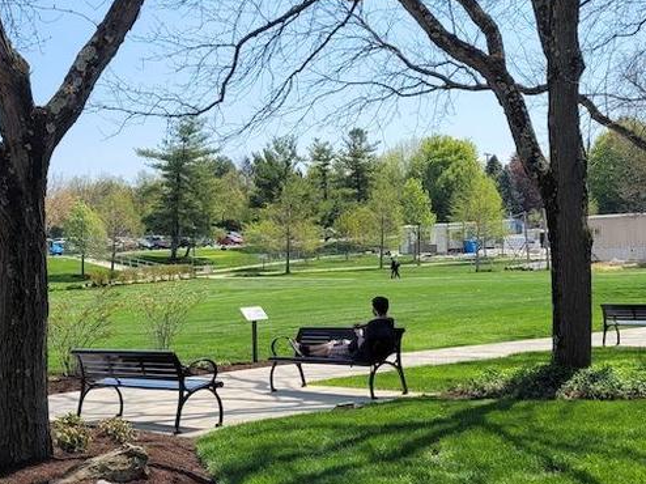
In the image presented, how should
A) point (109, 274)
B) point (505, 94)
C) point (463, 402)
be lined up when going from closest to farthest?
point (463, 402)
point (505, 94)
point (109, 274)

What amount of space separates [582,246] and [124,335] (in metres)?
15.7

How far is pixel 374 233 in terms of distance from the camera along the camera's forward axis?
7835 centimetres

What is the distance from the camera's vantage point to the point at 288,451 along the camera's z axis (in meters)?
6.75

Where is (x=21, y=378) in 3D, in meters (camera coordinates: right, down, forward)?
(-2.11, 0.96, 6.05)

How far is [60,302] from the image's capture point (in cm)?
1544

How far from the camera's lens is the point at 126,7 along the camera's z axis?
21.5ft

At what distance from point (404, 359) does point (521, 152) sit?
5359 mm

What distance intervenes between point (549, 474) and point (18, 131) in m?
4.25

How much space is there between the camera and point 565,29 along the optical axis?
409 inches

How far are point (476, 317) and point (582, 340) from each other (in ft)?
41.9

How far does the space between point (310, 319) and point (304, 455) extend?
1740 centimetres

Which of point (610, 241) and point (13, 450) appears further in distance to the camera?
point (610, 241)

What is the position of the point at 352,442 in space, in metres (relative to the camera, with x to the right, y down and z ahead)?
(0.23, 1.60, 6.90)

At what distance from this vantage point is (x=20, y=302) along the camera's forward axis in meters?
6.01

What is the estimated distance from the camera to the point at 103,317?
13.3 metres

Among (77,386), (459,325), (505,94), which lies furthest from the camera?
(459,325)

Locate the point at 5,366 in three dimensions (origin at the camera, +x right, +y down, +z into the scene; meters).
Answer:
(-2.21, 0.87, 6.01)

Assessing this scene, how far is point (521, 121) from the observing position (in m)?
10.7

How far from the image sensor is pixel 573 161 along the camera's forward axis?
10.2 meters

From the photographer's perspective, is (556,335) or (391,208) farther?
(391,208)

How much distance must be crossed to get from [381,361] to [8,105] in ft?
18.9

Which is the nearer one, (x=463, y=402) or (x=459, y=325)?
(x=463, y=402)
